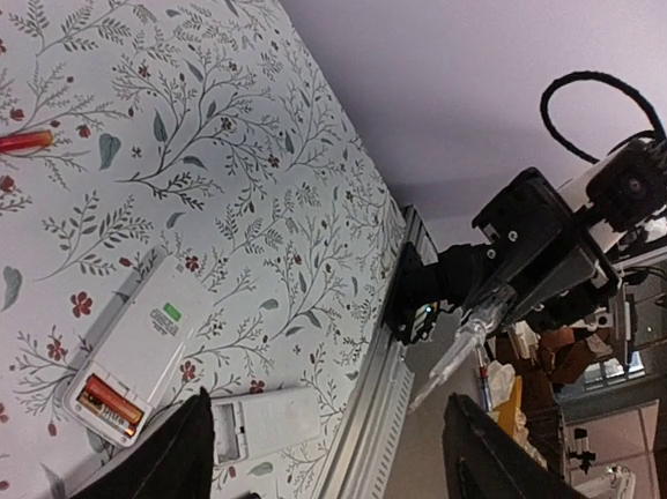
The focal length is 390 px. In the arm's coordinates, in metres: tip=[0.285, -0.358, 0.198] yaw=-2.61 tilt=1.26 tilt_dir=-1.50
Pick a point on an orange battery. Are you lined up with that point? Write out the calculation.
Orange battery: pixel (96, 386)
Spot straight below the gripper: (80, 404)
Offset right in the picture ≈ 0.008 m
Offset up in the picture ≈ 0.014 m
Picture right, in the arm's axes = (cos(yaw), sin(yaw)) = (cos(-2.61), sin(-2.61)) = (-0.862, -0.507)
Picture up, in the arm's axes = (-sin(yaw), cos(yaw)) = (0.507, -0.862)
Move = offset right × picture right + offset up × picture up = 0.008 × (-0.862, -0.507) + 0.014 × (0.507, -0.862) = (0.000, -0.016) m
Target = tip + move = (0.285, -0.358) + (0.000, -0.016) = (0.285, -0.374) m
Length of the move = √(0.000² + (-0.016)²) = 0.016 m
Lined up (within 0.02 m)? 0.016 < 0.02, so yes
